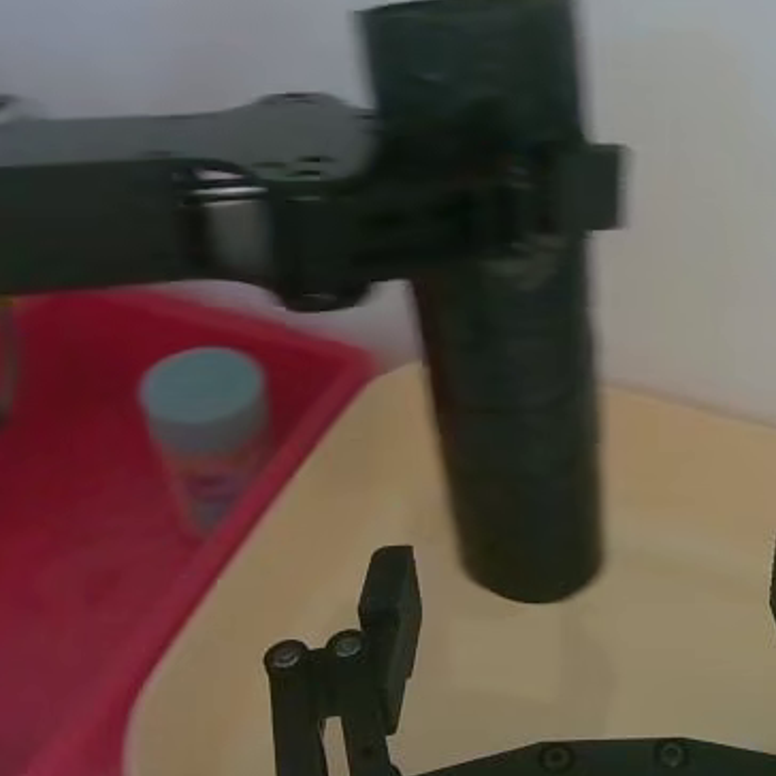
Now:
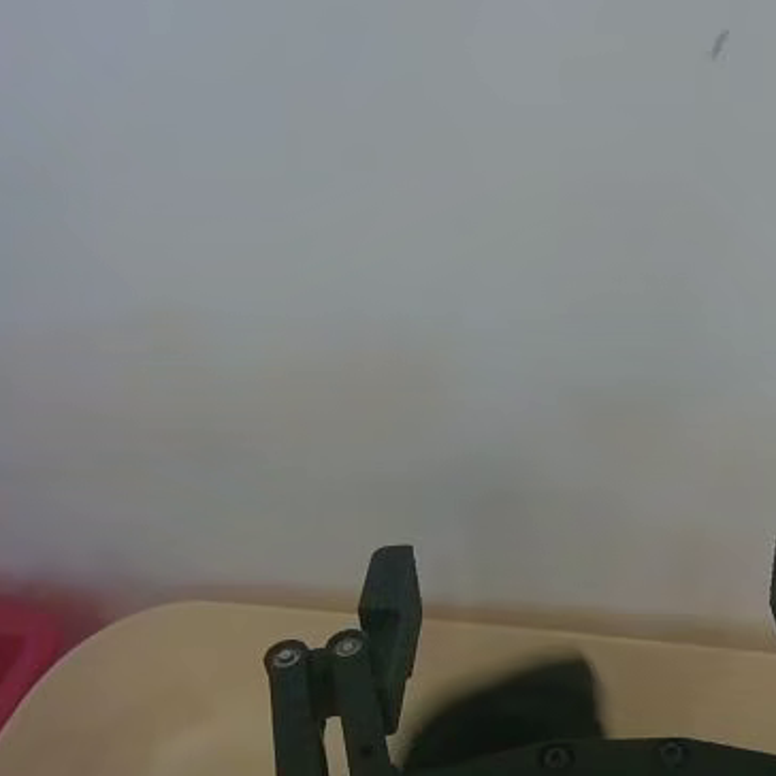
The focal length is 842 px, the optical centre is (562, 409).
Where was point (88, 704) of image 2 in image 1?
[388, 428]
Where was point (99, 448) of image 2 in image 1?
hidden
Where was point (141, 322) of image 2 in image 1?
hidden
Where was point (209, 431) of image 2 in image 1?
hidden
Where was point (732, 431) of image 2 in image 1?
out of view
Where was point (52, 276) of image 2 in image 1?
hidden
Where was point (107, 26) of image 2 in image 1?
out of view
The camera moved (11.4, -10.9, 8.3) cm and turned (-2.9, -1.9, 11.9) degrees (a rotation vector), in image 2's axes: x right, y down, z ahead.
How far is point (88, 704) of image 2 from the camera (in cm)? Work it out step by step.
In image 1: (388, 428)
Lens distortion: small
Corrected for the turn = (388, 428) rotated by (2.9, 1.9, -11.9) degrees = (420, 418)
Disparity in x = 420 - 88 = 332 px
Pixels from centre = 420 - 562 = -142 px
Depth = (focal length * move right - pixels from centre * move ahead) / disparity = (842 * 11.4 - (-142) * 8.3) / 332 = (9598.8 - (-1178.6)) / 332 = 10777.4 / 332 = 32.5 cm
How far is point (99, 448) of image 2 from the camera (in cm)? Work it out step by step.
In image 1: hidden, so can't triangulate
Estimated depth ~ 28.6 cm
